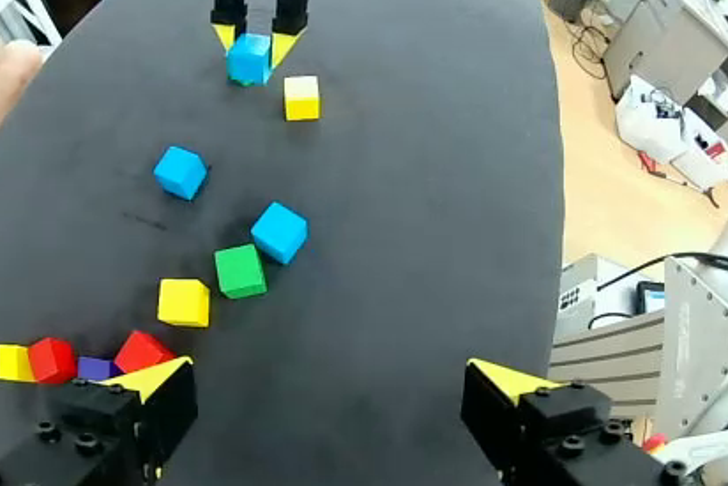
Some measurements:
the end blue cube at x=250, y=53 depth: 26.0 cm
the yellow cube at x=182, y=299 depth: 24.5 cm
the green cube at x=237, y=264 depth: 25.7 cm
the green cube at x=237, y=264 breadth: 3.3 cm
